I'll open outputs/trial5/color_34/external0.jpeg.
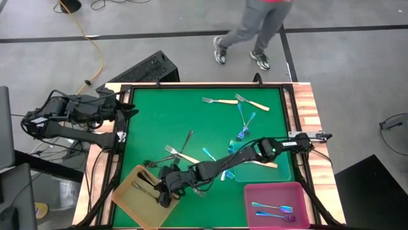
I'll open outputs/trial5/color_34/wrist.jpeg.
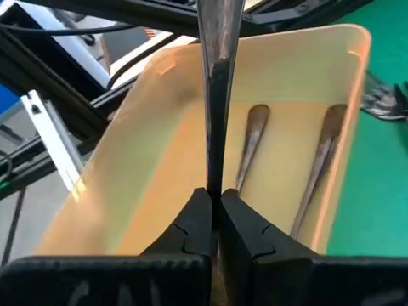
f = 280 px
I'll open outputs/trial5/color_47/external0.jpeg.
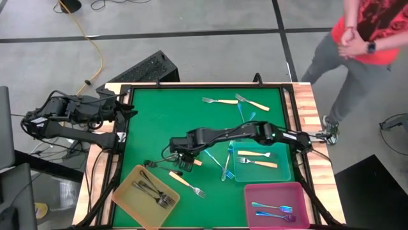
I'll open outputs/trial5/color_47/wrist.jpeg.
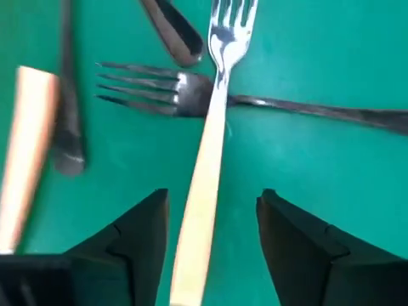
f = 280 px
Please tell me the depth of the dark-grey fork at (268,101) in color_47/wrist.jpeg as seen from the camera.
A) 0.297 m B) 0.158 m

B

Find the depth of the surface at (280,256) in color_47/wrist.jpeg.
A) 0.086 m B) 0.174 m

A

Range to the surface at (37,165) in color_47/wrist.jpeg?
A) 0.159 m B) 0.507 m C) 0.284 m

A

